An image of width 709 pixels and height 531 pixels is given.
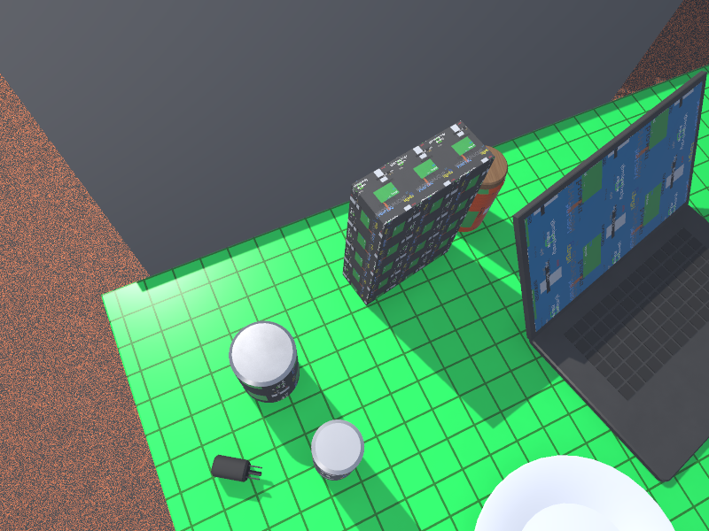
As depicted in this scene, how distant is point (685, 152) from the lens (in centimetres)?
75.8

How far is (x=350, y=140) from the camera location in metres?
1.244

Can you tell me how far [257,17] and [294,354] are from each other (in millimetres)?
528

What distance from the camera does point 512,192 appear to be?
83.9 cm

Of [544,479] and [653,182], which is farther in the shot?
[653,182]

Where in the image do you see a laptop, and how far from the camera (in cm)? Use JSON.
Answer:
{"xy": [627, 283], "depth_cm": 77.5}

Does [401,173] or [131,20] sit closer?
[401,173]

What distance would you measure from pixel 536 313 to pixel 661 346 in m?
0.185

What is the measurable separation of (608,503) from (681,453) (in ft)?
0.382

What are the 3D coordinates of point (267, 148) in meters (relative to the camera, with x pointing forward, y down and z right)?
(1.133, -0.239, -0.177)

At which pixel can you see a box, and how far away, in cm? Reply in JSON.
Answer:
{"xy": [411, 210], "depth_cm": 55.0}

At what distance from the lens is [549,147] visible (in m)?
0.876

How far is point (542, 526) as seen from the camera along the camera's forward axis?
65.3 cm

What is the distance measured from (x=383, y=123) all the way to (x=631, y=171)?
25.46 inches

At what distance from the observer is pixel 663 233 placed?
0.812 m

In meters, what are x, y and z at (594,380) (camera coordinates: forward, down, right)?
(0.718, 0.149, 0.309)

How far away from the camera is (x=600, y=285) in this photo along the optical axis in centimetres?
77.2

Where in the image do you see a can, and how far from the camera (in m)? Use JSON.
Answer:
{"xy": [337, 449], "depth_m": 0.550}

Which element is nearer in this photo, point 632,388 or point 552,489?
point 552,489

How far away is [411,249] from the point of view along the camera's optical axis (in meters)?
0.664
